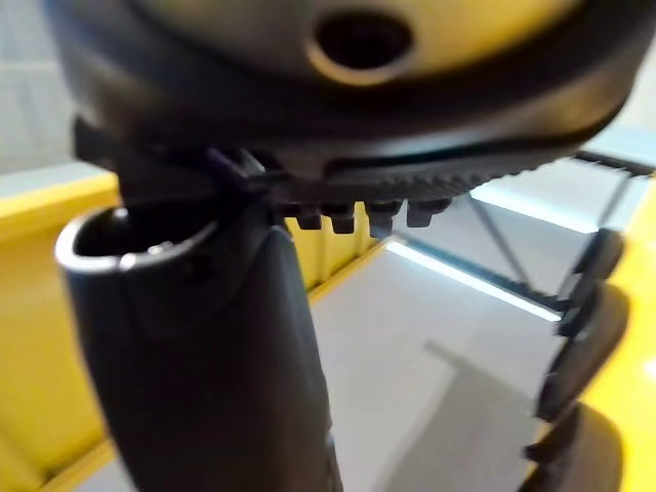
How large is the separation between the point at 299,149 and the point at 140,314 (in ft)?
0.128

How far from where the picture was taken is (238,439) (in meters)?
0.064

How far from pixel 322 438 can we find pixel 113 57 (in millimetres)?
89

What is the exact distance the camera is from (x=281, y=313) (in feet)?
0.216

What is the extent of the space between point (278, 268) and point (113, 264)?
0.092ft

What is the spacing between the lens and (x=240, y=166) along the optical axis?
0.195ft

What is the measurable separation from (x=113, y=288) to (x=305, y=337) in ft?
0.131

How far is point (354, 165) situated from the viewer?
6.0 cm

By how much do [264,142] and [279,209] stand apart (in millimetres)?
20

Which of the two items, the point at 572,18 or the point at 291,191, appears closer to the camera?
the point at 572,18

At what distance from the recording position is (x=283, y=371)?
0.067 m

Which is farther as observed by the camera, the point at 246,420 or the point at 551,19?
the point at 246,420

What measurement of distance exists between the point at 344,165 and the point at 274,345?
0.130ft

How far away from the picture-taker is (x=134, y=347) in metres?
0.054

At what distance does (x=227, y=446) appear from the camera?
0.209 feet

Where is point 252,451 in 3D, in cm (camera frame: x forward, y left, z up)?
(6.6, 1.8, -4.3)

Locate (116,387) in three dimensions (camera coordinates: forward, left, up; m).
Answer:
(0.055, 0.039, -0.024)

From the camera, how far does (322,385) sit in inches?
3.16

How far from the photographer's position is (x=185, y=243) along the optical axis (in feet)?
0.170

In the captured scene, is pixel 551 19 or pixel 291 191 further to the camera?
pixel 291 191

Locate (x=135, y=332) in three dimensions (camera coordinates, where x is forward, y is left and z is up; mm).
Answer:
(53, 34, -14)
